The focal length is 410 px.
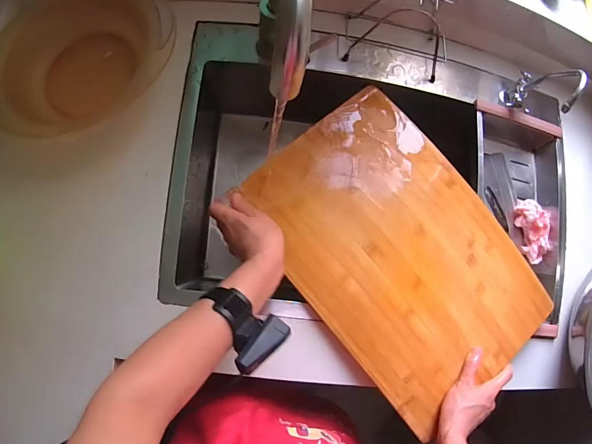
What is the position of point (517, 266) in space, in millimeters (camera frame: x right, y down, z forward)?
(353, 59, 572)

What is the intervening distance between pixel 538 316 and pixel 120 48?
782 millimetres

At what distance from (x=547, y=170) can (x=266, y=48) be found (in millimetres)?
553

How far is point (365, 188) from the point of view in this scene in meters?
0.585

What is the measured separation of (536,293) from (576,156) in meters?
0.312

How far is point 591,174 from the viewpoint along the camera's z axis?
0.657 m

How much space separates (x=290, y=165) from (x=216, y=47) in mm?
223

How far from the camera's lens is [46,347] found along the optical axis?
502mm

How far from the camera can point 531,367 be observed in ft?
1.931

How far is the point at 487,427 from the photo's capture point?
1.211 m

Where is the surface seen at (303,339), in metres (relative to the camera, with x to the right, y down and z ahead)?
(0.012, 0.160, 0.543)

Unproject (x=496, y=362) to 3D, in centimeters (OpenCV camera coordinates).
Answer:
(31.3, 20.0, 53.9)

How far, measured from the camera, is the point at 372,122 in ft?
2.006

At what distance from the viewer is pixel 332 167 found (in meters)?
0.591

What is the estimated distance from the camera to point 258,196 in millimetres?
579

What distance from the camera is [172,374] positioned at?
34.6 cm
